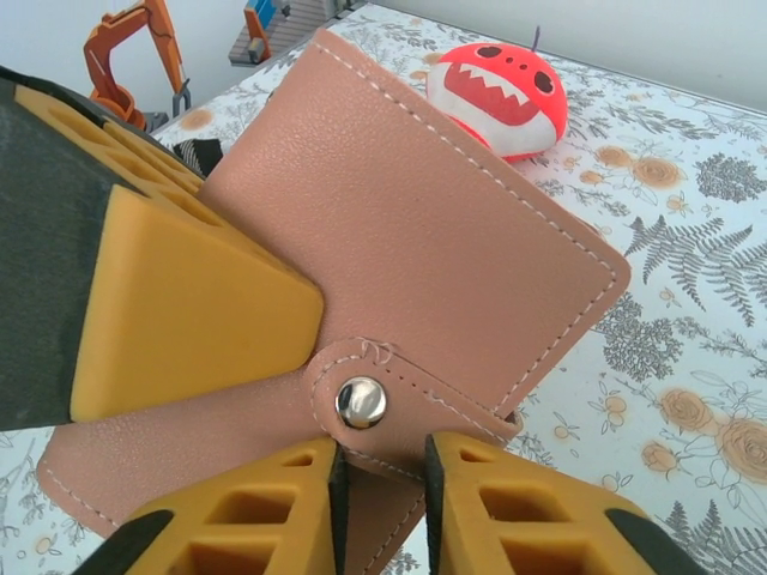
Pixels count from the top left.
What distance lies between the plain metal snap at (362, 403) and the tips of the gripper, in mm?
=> 17mm
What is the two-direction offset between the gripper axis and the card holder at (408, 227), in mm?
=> right 4mm, up 44mm
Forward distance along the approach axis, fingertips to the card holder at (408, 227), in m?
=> 0.011m
